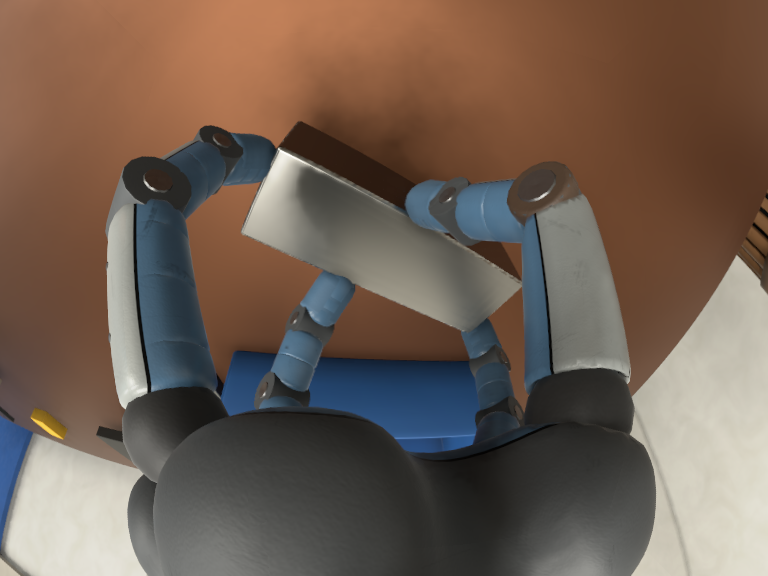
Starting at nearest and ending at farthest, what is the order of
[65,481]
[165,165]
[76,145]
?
[165,165] < [76,145] < [65,481]

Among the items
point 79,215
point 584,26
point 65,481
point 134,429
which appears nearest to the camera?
point 134,429

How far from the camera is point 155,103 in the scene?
0.19 m

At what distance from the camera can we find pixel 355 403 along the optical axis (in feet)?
1.19

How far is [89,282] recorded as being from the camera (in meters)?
0.31

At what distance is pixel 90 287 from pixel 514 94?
514mm

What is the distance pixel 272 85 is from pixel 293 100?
2.0cm

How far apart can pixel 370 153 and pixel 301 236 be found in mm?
124

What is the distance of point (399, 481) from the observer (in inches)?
1.22

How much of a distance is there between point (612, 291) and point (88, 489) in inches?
146.17

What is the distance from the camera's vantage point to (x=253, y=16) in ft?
0.54

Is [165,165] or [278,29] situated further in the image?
[278,29]

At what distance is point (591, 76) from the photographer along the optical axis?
19.4 centimetres

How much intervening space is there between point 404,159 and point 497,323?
232 millimetres

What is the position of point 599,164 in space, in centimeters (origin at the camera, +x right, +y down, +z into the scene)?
(19.9, -11.4, 24.8)

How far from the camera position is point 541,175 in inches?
3.30

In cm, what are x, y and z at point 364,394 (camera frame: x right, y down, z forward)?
(-2.3, 12.4, 37.4)

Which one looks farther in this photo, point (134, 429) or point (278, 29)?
point (278, 29)

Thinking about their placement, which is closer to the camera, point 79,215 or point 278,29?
point 278,29

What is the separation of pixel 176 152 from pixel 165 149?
0.649 ft

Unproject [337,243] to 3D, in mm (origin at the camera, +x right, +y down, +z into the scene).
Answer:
(-22, -21, 157)

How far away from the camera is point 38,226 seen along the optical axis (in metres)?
0.24

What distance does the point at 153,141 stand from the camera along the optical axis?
8.44 inches
